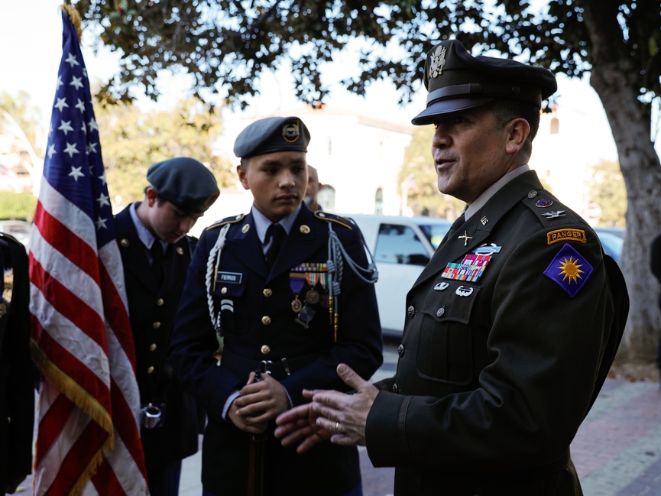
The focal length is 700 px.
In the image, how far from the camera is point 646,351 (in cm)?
883

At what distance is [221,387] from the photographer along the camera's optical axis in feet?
8.48

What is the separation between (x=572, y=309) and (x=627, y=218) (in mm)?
7887

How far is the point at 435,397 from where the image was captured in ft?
5.73

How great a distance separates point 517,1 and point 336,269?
16.0 ft

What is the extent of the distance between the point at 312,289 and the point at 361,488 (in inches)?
32.2

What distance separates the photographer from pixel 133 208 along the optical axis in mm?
3589

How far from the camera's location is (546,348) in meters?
1.55

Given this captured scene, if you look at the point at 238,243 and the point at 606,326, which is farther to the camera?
the point at 238,243

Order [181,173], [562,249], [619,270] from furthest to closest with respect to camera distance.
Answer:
[181,173], [619,270], [562,249]

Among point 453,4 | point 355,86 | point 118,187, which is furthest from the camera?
point 118,187

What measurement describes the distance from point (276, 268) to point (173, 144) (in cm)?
2623

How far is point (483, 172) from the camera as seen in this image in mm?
1913

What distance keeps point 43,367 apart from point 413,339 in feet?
6.17

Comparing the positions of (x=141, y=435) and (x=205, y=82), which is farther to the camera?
(x=205, y=82)

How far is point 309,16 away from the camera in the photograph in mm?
7508

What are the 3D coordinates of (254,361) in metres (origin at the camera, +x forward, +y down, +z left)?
(2.65, 0.43, 0.29)

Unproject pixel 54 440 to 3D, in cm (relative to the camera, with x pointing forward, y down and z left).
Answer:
(304, 84, 120)

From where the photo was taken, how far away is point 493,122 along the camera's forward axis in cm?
188

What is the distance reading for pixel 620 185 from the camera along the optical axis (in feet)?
158

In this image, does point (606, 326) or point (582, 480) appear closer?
point (606, 326)

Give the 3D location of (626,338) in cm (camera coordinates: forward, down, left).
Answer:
(897, 116, -380)

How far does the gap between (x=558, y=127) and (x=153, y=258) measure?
39.0m
